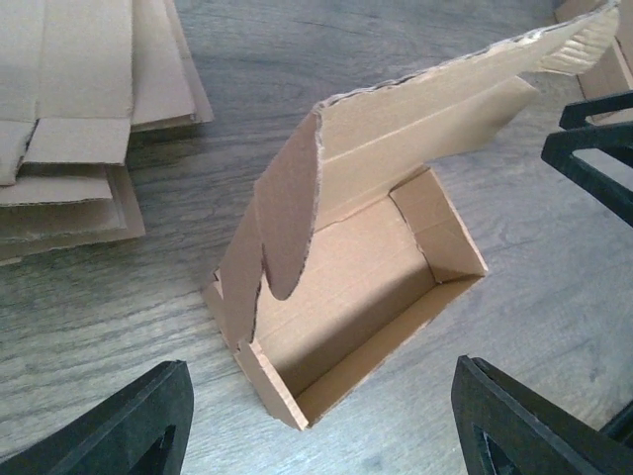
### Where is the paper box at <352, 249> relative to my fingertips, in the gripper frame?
right by 2.4 cm, down by 6.1 cm, forward by 19.7 cm

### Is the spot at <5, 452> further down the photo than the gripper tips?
yes

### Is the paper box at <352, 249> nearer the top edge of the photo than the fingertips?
yes

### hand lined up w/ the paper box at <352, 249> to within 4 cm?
no

